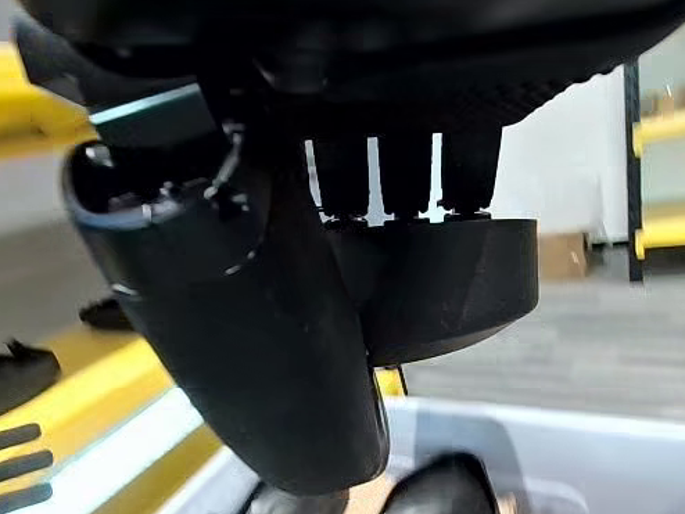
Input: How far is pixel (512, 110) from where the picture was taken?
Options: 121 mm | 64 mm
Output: 64 mm
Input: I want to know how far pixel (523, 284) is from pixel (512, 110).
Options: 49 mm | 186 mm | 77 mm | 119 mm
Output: 49 mm
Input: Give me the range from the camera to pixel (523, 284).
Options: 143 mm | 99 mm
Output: 99 mm
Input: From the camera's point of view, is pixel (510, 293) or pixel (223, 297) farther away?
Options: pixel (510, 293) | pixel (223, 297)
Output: pixel (510, 293)
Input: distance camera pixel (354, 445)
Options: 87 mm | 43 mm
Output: 87 mm
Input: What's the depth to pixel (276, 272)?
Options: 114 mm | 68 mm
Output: 68 mm
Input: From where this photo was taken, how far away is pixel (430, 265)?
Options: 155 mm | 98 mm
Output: 98 mm
